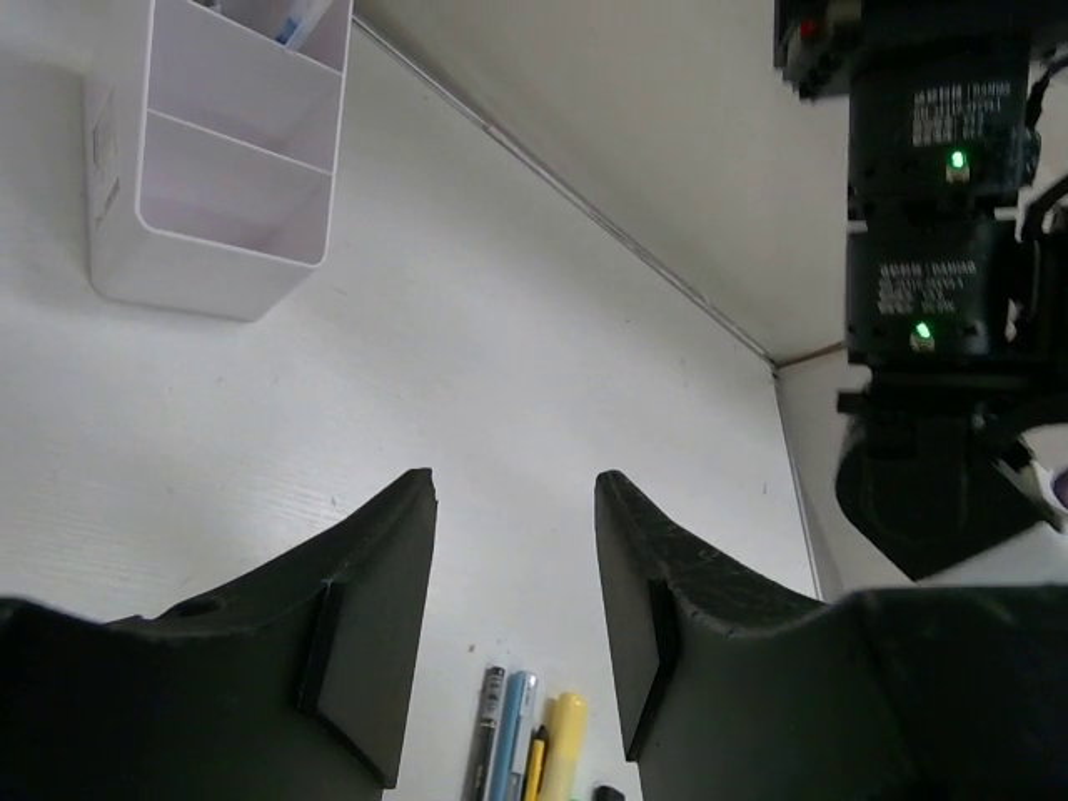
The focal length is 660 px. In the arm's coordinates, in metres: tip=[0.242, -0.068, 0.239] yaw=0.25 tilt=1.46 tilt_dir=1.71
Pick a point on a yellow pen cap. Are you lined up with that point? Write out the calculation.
Yellow pen cap: at (569, 713)
Where the gripper would land if it went straight down: (160, 634)
Gap right in the image ≈ 0.262 m
Gap up in the image ≈ -0.016 m
Image right, in the arm's axes = (cos(yaw), sin(yaw)) = (cos(0.25), sin(0.25)) = (0.969, 0.247)
Image up, in the arm's axes = (-sin(yaw), cos(yaw)) = (-0.247, 0.969)
Move = gap right × image right + gap up × image up = 0.262 × (0.969, 0.247) + (-0.016) × (-0.247, 0.969) = (0.258, 0.049) m
Goal = tip + move = (0.242, -0.068) + (0.258, 0.049) = (0.500, -0.019) m
Length of the move = √(0.258² + 0.049²) = 0.263 m
Lined up (within 0.02 m)? 0.263 ≥ 0.02, so no
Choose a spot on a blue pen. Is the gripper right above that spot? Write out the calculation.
Blue pen: at (513, 696)
Where the gripper would land if it went straight down: (160, 634)
Gap right in the image ≈ 0.221 m
Gap up in the image ≈ -0.008 m
Image right, in the arm's axes = (cos(yaw), sin(yaw)) = (cos(0.25), sin(0.25)) = (0.969, 0.247)
Image up, in the arm's axes = (-sin(yaw), cos(yaw)) = (-0.247, 0.969)
Move = gap right × image right + gap up × image up = 0.221 × (0.969, 0.247) + (-0.008) × (-0.247, 0.969) = (0.216, 0.047) m
Goal = tip + move = (0.242, -0.068) + (0.216, 0.047) = (0.458, -0.021) m
Length of the move = √(0.216² + 0.047²) = 0.221 m
Lined up (within 0.02 m)? 0.221 ≥ 0.02, so no
